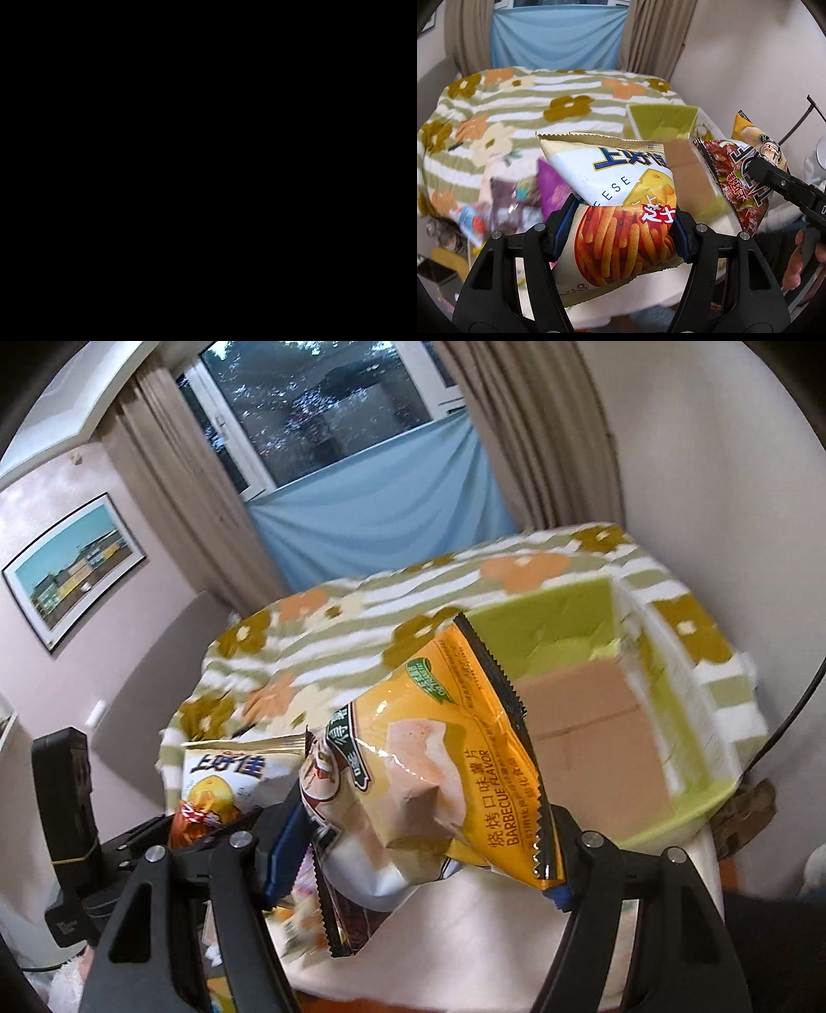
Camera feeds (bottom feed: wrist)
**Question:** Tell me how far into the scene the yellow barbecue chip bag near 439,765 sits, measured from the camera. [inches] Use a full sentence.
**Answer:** The yellow barbecue chip bag near 439,765 appears at a camera distance of 3.3 inches.

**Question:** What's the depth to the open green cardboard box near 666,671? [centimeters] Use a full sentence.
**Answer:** The range from the camera to the open green cardboard box near 666,671 is 25.3 centimeters.

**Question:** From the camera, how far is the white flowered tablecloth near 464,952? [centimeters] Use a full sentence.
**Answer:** The white flowered tablecloth near 464,952 has a depth from the camera of 23.9 centimeters.

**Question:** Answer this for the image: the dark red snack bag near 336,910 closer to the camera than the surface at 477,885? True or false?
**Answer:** True.

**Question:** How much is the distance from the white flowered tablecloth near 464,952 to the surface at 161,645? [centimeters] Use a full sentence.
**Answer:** As the crow flies, the white flowered tablecloth near 464,952 to the surface at 161,645 is 161.1 centimeters.

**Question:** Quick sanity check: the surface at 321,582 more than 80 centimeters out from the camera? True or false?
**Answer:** True.

